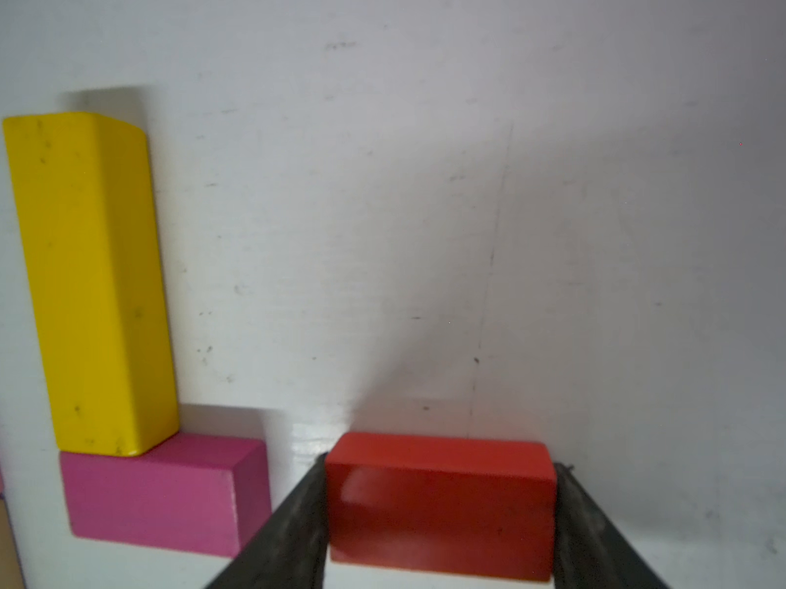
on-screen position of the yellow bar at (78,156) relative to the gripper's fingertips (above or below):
Above
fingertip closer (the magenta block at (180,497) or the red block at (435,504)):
The red block
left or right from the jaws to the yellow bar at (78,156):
Left
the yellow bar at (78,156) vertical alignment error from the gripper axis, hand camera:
Up: 0.08 meters
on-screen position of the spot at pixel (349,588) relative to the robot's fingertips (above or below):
Below
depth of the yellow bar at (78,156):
0.09 meters
